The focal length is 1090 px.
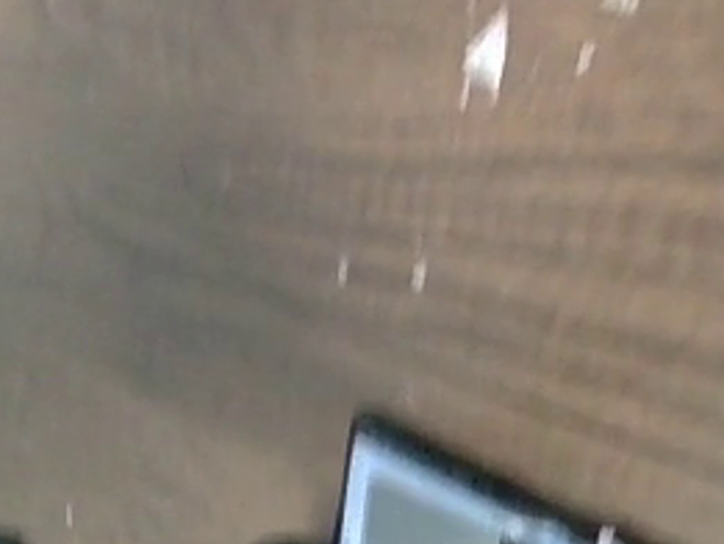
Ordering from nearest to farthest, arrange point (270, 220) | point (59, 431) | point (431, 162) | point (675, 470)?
point (675, 470), point (431, 162), point (270, 220), point (59, 431)

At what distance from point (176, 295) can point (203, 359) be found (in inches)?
1.10

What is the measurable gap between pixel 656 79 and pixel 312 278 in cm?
13.1

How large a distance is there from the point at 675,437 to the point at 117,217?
26.0 centimetres

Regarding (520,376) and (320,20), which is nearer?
(520,376)

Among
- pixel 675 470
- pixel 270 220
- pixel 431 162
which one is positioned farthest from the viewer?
pixel 270 220

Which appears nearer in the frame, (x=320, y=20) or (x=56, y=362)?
(x=320, y=20)

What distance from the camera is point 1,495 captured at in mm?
519

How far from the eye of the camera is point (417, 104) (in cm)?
27.5

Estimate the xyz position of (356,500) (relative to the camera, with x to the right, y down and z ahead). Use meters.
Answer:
(-0.001, 0.059, 0.282)

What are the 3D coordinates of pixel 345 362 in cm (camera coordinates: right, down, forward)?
(-0.4, 2.5, 30.2)

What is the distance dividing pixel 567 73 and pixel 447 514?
105mm

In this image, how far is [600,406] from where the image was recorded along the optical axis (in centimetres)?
22.7

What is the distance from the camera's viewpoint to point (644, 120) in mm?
216

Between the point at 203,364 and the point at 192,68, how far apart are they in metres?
0.098

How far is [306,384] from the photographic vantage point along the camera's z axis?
1.042 ft

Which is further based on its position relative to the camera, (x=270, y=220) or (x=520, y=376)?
(x=270, y=220)

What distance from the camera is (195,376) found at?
0.371m

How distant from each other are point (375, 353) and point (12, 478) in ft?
0.904

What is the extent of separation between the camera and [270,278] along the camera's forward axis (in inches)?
13.07

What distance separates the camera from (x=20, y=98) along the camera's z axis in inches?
19.38

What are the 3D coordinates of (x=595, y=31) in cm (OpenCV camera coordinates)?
(5.0, -5.1, 22.6)

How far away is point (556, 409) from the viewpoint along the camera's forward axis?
0.238 meters
